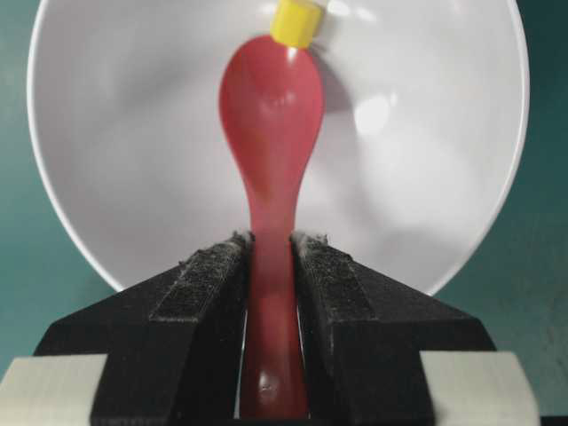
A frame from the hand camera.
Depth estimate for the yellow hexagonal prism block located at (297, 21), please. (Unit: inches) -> The yellow hexagonal prism block located at (297, 21) sits about 8 in away.
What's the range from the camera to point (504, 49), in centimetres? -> The camera is 17 cm from point (504, 49).
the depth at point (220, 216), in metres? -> It's 0.23 m away.
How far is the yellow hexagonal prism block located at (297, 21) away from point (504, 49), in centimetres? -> 7 cm or so.
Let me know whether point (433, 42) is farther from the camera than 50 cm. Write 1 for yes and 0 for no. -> 0
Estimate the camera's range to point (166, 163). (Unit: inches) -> I'd say 9 in.
